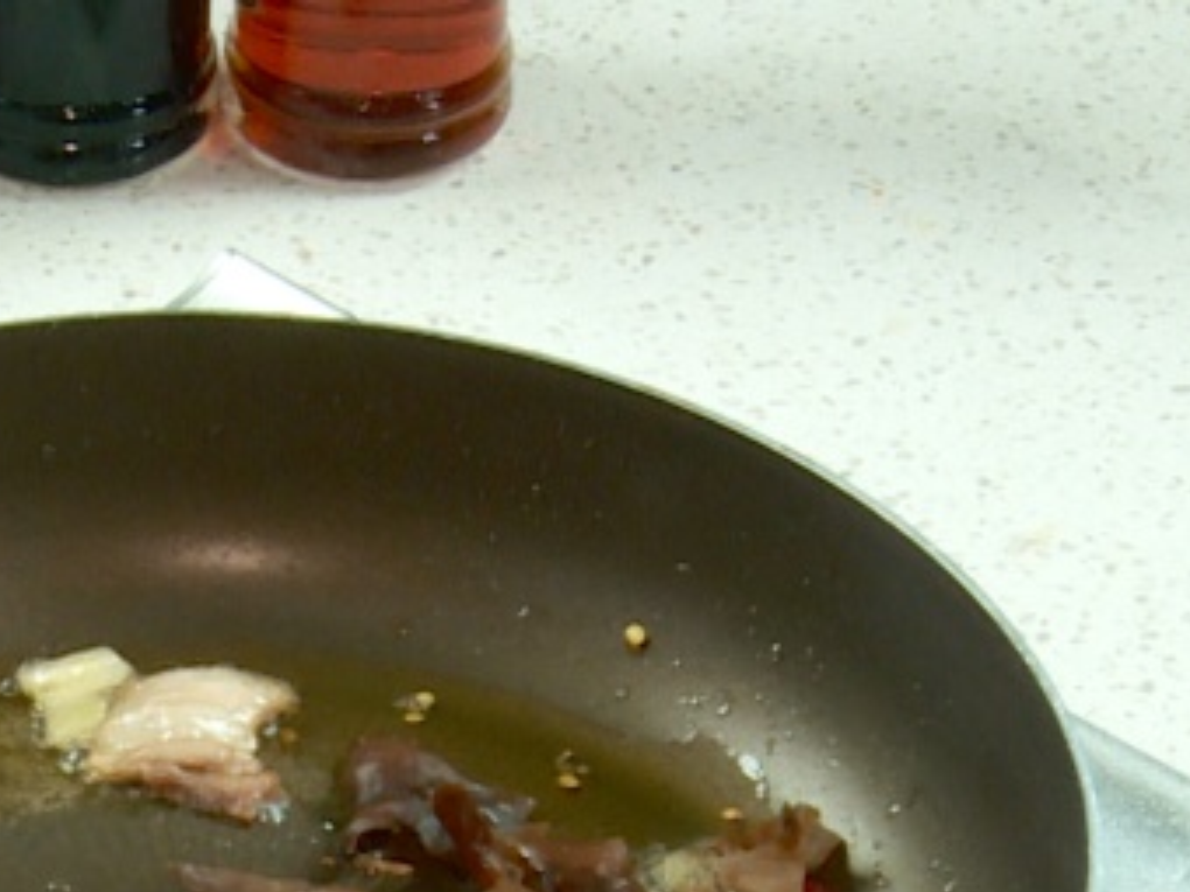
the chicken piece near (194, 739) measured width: 2.5cm
